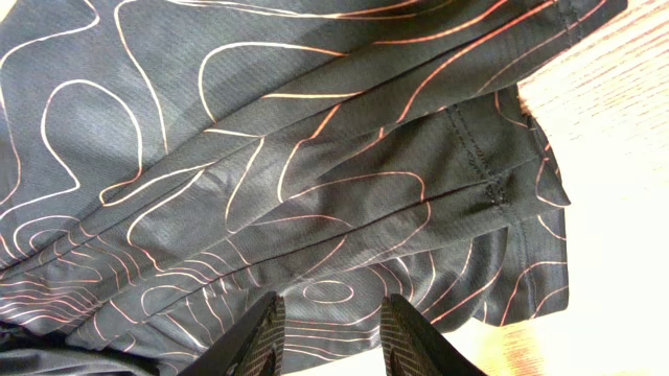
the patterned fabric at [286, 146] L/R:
left
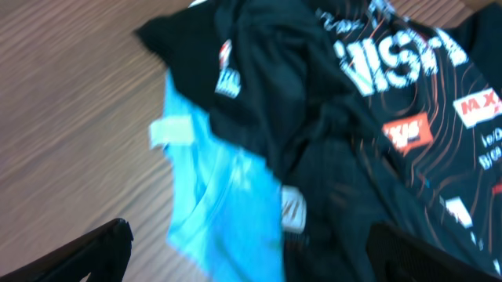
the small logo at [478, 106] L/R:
right
